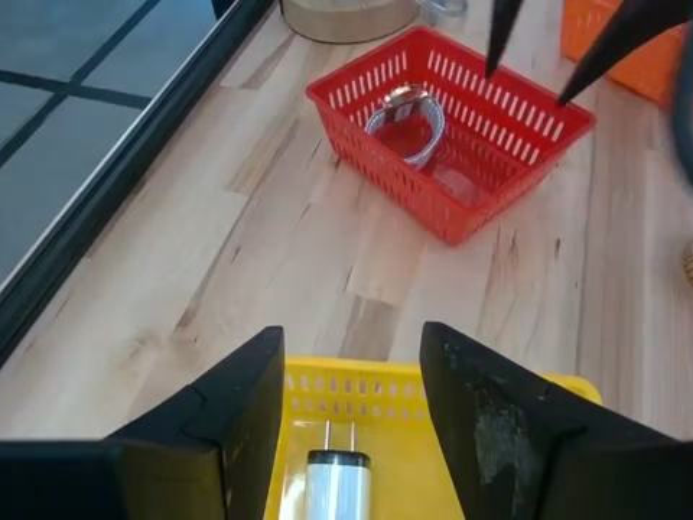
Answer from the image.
To place the yellow bin @ 338,390 at the orange bin @ 647,71, would a person move it down or up in the picture? up
Answer farther or closer: relative to the camera, which way must the orange bin @ 647,71 move to reach the yellow bin @ 338,390? closer
The yellow bin @ 338,390 is where the orange bin @ 647,71 has to end up. Which way does it move, left or right? left
